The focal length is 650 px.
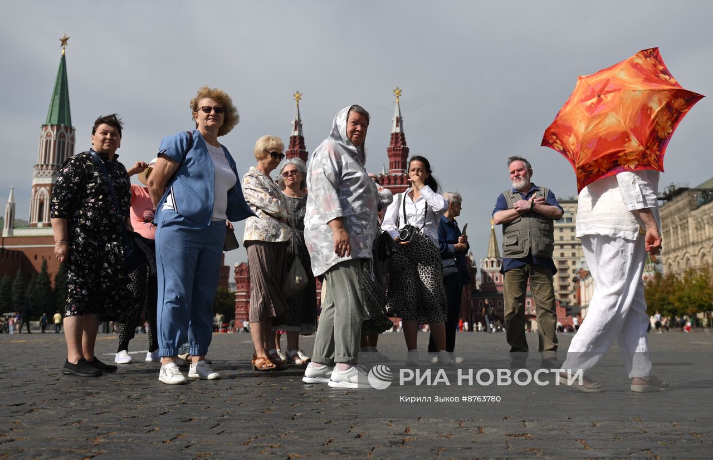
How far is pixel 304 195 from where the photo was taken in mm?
5983

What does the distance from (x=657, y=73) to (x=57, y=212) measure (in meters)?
4.28

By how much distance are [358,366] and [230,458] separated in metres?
2.12

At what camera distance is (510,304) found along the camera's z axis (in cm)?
550

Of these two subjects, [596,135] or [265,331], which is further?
[265,331]

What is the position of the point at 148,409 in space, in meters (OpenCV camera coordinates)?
(-0.98, 0.84, 3.09)

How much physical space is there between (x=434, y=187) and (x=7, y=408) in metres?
3.94

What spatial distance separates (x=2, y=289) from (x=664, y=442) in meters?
88.9

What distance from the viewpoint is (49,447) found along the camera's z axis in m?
2.20

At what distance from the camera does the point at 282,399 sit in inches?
136

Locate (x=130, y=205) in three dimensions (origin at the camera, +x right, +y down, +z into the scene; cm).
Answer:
(-184, -20, 530)

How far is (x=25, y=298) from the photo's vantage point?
78456 millimetres

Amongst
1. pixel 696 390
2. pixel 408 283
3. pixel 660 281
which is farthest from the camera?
pixel 660 281

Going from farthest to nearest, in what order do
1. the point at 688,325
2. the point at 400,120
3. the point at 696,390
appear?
the point at 400,120 → the point at 688,325 → the point at 696,390

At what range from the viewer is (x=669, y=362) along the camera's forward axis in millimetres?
6824

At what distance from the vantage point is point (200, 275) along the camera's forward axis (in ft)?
15.3

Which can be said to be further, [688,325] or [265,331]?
[688,325]

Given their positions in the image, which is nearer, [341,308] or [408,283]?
[341,308]

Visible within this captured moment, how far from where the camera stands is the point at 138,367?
5.70 metres

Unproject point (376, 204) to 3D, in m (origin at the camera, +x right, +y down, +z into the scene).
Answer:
(0.13, -0.17, 4.35)

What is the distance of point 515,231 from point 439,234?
43.5 inches

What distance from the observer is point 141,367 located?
569 cm

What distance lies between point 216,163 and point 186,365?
2.05 meters
